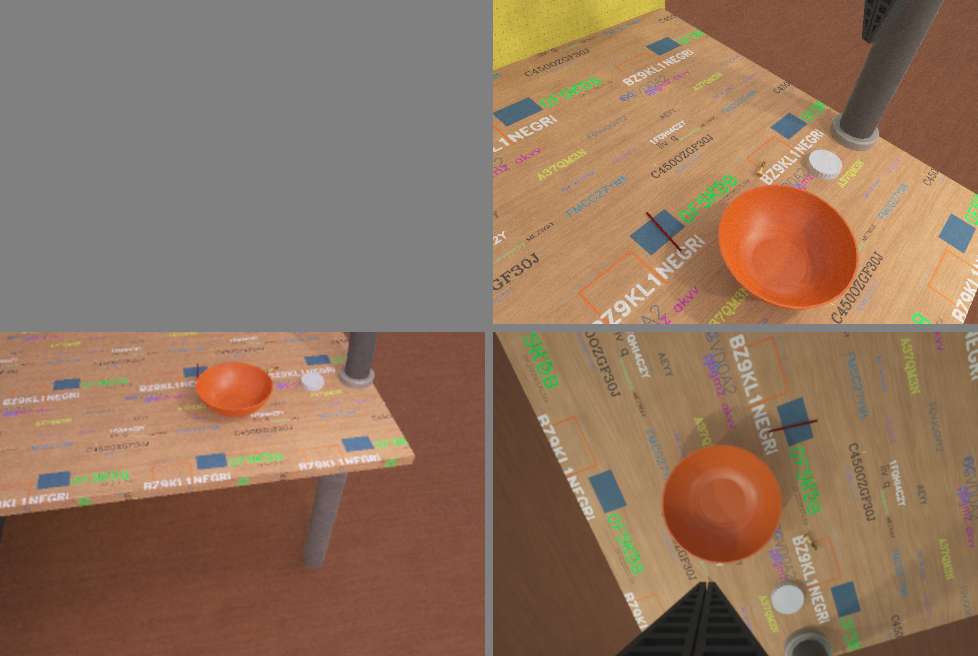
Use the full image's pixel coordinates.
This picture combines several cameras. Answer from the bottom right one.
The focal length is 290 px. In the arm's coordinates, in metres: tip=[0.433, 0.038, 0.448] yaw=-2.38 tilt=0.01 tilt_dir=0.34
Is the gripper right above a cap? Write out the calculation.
Cap: pixel (787, 598)
Where the gripper would land: (722, 492)
Error right in the image ≈ 0.118 m
Error up in the image ≈ -0.192 m
Image right, in the arm's axes = (cos(yaw), sin(yaw)) = (cos(-2.38), sin(-2.38)) = (-0.724, -0.690)
Image up, in the arm's axes = (-sin(yaw), cos(yaw)) = (0.690, -0.724)
Move = error right × image right + error up × image up = 0.118 × (-0.724, -0.690) + (-0.192) × (0.690, -0.724) = (-0.218, 0.058) m
New position = tip + move = (0.433, 0.038) + (-0.218, 0.058) = (0.215, 0.096) m
Distance to move = √((-0.218)² + 0.058²) = 0.226 m
Lined up (within 0.02 m)? 0.226 ≥ 0.02, so no
